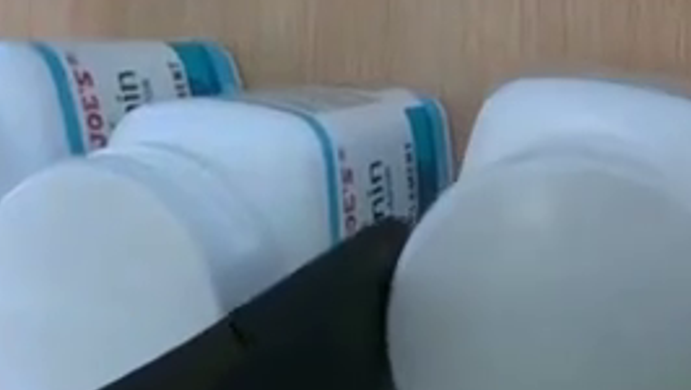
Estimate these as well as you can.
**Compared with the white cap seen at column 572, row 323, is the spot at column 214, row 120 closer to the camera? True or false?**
False

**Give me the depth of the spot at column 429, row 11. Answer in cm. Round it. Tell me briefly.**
About 17 centimeters.

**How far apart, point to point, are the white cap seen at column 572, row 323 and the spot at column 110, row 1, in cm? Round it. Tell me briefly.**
15 centimeters or so.

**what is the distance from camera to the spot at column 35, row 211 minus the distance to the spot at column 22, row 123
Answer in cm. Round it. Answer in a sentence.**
Depth difference is -3 centimeters.

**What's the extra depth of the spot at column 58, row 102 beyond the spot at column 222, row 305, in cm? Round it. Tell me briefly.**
Roughly 4 centimeters farther from the camera.

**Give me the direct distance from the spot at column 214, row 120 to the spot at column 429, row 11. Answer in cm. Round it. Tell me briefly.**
6 centimeters

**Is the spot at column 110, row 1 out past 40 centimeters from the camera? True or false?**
False

